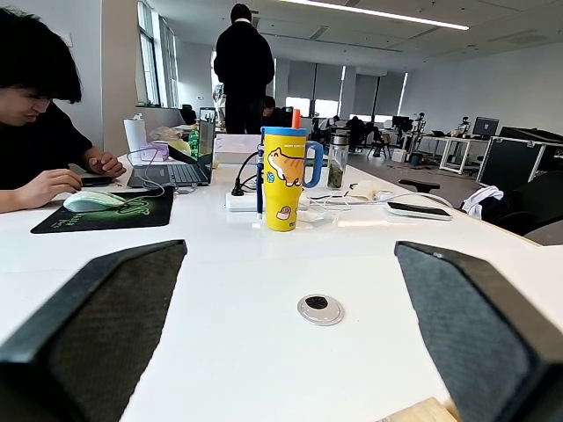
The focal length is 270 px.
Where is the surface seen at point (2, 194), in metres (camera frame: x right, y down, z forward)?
(-0.616, -0.076, 0.569)

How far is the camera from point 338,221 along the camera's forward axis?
0.640m

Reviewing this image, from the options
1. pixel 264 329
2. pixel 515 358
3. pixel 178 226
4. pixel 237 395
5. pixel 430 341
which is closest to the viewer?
pixel 515 358

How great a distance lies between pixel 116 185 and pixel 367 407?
2.907ft

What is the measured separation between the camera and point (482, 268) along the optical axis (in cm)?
6.4

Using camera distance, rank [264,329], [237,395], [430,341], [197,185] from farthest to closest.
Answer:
1. [197,185]
2. [264,329]
3. [237,395]
4. [430,341]

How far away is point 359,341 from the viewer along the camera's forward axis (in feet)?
0.966

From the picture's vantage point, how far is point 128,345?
0.066 meters

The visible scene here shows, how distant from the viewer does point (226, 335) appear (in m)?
0.291

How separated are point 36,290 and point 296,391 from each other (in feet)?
1.154

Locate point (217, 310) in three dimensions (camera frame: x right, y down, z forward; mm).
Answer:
(-85, 99, 326)

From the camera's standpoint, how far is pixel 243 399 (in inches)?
8.92

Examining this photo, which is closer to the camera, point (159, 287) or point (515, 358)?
point (515, 358)

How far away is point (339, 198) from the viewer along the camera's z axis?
82.6 cm

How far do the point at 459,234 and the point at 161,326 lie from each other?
67.7 cm

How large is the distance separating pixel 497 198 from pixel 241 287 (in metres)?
1.479

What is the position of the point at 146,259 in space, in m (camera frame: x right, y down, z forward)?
(-0.039, 0.008, 0.074)

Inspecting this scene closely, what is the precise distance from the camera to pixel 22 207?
0.592m

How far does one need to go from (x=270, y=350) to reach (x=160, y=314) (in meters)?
0.220

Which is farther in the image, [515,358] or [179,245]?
[179,245]

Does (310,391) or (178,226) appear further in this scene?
(178,226)

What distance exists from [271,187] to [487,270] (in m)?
0.489

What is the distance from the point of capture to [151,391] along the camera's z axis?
22.8 centimetres
